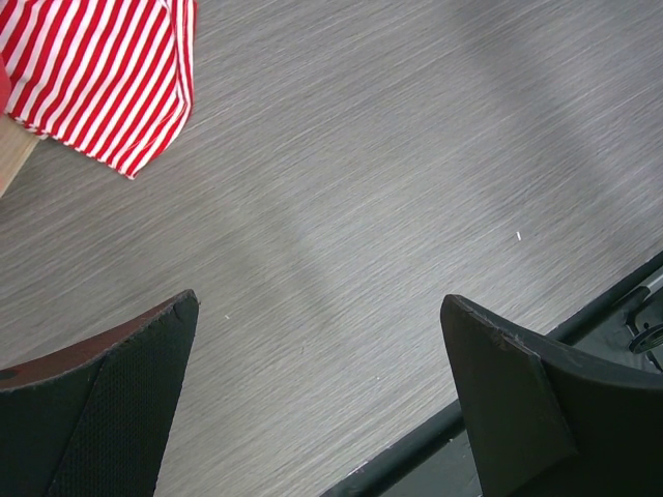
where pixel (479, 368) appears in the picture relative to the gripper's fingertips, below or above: Below.
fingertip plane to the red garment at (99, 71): 21 cm.
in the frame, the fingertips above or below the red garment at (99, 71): Below.
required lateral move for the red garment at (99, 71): Left.
